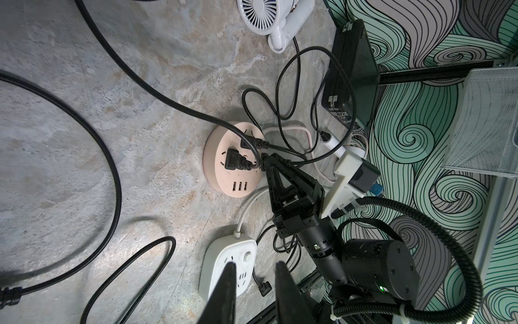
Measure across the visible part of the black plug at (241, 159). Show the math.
Real size ≈ 3.5 cm
Edge pixels: (226, 158), (251, 161)
Size in the image = √((251 − 226)² + (161 − 158)²) = 25 px
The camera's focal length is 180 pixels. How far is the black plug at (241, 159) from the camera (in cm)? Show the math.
Depth = focal length × real size / size in the image = 180 × 3.5 / 25 = 25.2 cm
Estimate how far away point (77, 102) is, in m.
0.157
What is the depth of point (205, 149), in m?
0.252
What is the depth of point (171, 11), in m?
0.198
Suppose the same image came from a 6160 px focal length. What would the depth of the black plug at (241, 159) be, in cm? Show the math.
Depth = focal length × real size / size in the image = 6160 × 3.5 / 25 = 862.4 cm
